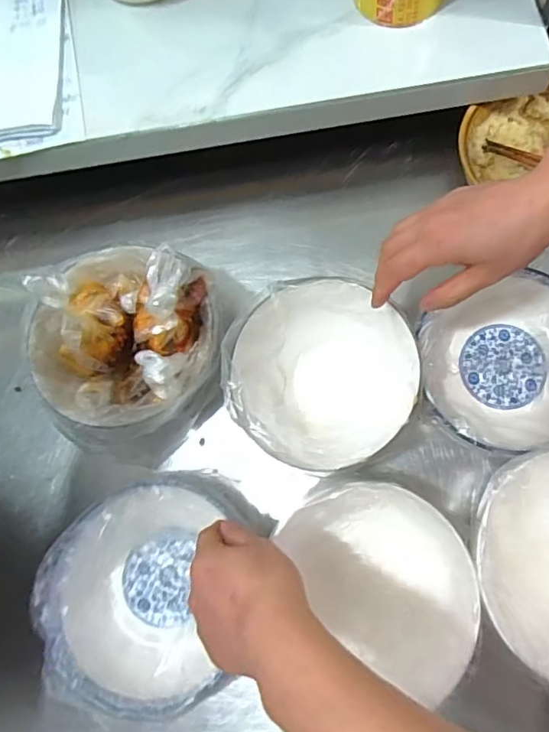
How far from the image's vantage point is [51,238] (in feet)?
2.193

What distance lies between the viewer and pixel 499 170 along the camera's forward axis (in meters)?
0.549

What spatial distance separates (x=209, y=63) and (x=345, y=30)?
14.9cm

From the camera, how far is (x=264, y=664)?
349mm

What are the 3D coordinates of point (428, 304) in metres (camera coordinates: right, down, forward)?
(0.130, -0.053, 0.423)

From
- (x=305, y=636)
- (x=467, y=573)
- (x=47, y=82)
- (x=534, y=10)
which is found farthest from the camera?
(x=47, y=82)

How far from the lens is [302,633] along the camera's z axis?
335 mm

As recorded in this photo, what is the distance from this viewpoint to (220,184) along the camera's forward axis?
0.659 metres

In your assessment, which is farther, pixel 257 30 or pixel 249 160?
pixel 249 160

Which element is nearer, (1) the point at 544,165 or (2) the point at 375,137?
(1) the point at 544,165

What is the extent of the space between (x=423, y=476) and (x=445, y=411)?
0.288ft

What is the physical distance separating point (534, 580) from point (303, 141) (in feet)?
1.649

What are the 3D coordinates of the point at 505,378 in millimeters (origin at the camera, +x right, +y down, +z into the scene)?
(236, 11, 512)

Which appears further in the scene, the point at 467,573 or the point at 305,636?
the point at 467,573

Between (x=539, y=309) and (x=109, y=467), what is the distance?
0.490 m

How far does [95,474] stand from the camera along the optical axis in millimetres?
620

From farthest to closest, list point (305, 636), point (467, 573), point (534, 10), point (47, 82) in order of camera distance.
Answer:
point (47, 82), point (534, 10), point (467, 573), point (305, 636)

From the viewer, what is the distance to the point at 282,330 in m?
0.541

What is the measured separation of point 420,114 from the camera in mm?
529

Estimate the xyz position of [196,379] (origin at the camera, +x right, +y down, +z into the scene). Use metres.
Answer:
(-0.066, 0.008, 0.502)

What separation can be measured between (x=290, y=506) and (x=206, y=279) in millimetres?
240

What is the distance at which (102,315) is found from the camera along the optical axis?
523 mm

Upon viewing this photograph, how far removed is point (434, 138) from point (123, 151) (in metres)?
0.343
